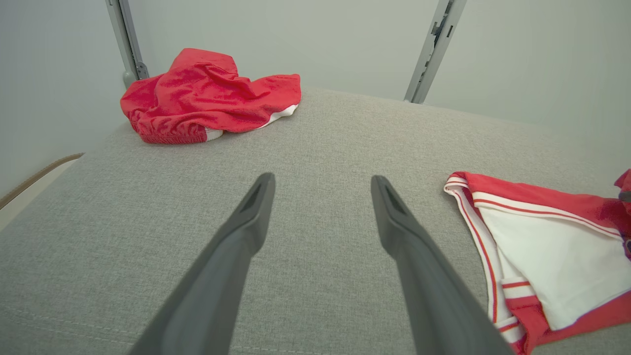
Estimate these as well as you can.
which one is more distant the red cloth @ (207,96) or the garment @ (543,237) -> Probably the red cloth.
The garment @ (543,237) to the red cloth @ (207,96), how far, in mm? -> roughly 434 mm
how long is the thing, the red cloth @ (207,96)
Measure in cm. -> Roughly 27.2 cm.
